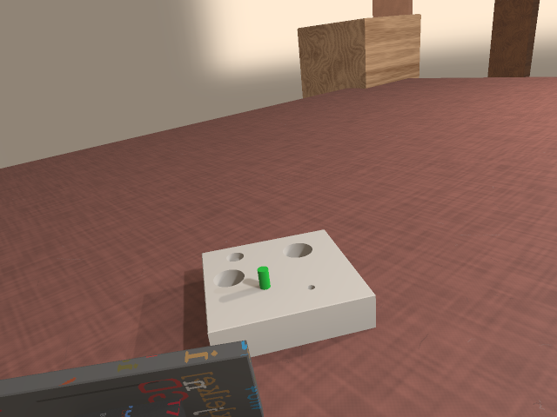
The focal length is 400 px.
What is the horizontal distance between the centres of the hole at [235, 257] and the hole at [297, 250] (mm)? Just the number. 47
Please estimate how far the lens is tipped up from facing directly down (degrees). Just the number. 67
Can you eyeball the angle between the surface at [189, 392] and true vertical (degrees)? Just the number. 23
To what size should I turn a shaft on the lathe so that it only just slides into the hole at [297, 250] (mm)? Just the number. 22
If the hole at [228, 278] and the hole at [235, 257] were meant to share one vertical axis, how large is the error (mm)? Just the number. 28
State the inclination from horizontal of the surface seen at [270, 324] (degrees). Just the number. 89
